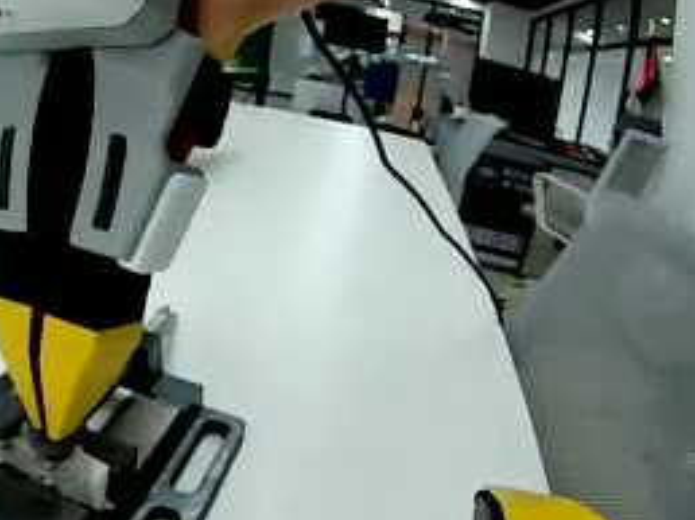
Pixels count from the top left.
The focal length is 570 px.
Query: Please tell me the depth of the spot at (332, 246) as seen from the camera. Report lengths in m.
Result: 0.669m
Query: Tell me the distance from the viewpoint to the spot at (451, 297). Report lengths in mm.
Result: 598mm
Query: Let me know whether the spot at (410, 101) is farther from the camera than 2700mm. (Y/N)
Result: Y
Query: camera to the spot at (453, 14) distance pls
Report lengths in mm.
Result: 6461mm
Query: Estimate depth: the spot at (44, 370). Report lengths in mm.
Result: 155mm
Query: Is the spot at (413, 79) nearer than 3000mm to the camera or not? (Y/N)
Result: N
